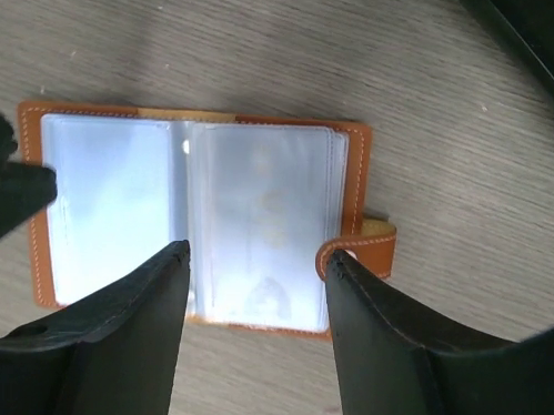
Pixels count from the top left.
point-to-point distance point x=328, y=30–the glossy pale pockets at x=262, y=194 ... 0.072 m
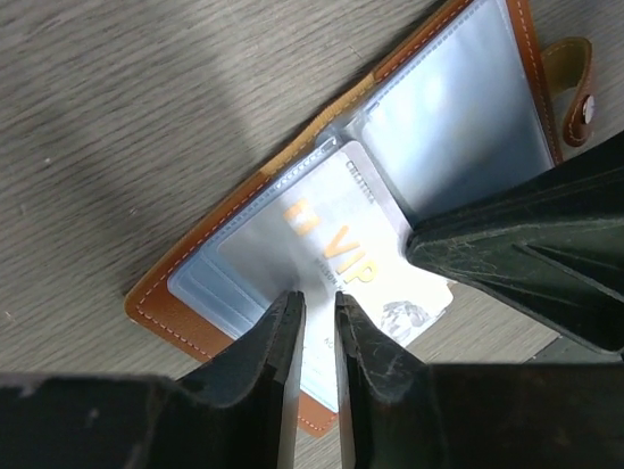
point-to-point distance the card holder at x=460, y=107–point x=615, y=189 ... 0.051 m
